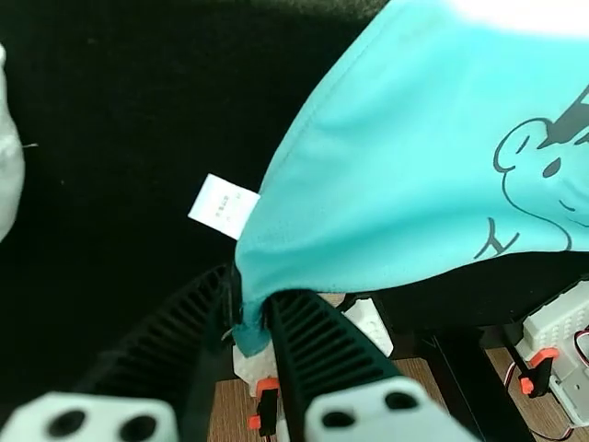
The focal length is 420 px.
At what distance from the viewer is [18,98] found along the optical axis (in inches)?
5.96

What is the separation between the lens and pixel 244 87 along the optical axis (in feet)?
0.512

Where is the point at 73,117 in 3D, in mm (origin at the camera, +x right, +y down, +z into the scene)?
(-79, -37, 158)

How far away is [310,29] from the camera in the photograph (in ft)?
0.477

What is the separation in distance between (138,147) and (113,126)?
1.2 cm

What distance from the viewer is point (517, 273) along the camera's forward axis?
26.7 cm

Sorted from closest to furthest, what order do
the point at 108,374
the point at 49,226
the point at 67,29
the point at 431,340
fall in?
the point at 108,374 < the point at 67,29 < the point at 49,226 < the point at 431,340

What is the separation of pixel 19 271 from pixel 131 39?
13.3cm

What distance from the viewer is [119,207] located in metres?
0.186

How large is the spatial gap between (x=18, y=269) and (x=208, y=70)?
139mm

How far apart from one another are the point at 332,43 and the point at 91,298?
0.576ft

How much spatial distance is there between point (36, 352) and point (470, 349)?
0.290 m

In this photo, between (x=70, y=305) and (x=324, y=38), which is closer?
(x=324, y=38)

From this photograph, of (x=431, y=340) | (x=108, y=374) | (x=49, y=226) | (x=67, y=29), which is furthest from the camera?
(x=431, y=340)

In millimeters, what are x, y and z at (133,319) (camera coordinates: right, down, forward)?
(-85, 59, 238)

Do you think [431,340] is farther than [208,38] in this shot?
Yes

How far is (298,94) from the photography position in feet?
0.524

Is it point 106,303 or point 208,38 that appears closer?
point 208,38

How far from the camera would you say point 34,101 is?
6.01 inches

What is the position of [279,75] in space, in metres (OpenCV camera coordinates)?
(-0.002, -0.052, 0.154)

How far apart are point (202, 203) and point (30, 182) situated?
7.0cm

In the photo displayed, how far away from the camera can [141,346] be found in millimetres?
93

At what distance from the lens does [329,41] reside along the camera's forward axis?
14.9cm
